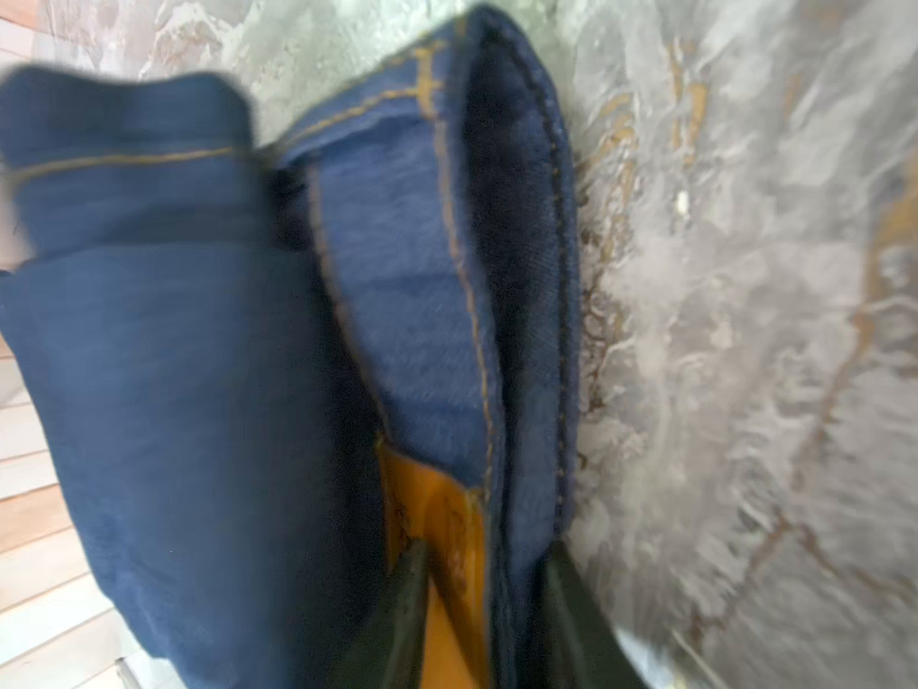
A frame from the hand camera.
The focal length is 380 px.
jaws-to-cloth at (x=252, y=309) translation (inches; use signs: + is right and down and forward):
-1.8, -2.3, 0.4
